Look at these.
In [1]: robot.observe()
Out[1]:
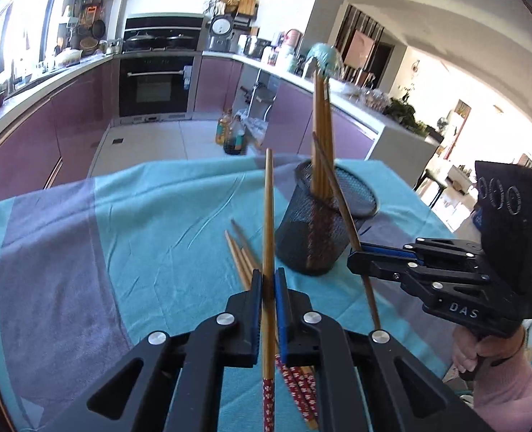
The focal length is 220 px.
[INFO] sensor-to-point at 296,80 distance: 99 cm.
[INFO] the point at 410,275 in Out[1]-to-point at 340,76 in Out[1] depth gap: 125 cm.
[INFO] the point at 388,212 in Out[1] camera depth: 34 cm.
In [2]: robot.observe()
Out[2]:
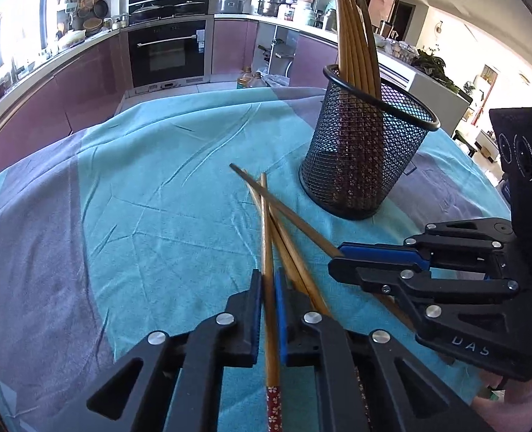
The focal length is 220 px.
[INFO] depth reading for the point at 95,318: 9 cm.
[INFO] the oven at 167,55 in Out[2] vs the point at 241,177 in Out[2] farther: The oven at 167,55 in Out[2].
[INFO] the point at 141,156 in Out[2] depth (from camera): 16 cm.
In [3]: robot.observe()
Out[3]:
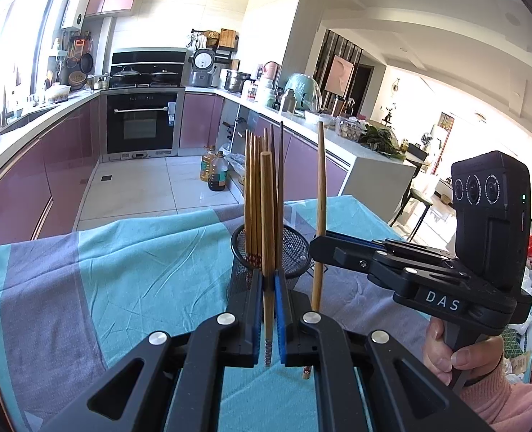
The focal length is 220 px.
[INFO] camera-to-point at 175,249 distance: 29 cm.
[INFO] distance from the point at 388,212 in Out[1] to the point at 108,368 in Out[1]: 42 cm.
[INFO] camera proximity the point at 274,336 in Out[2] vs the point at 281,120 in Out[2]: The point at 274,336 in Out[2].
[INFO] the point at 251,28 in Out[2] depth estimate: 148 cm.
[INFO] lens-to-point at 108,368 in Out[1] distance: 10 cm.
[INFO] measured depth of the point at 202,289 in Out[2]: 11 cm.
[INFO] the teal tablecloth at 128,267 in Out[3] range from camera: 24 cm.
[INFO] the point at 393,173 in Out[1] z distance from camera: 48 cm.
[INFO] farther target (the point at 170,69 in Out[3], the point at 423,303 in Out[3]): The point at 170,69 in Out[3].
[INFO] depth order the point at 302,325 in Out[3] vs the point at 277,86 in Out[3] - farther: The point at 277,86 in Out[3].
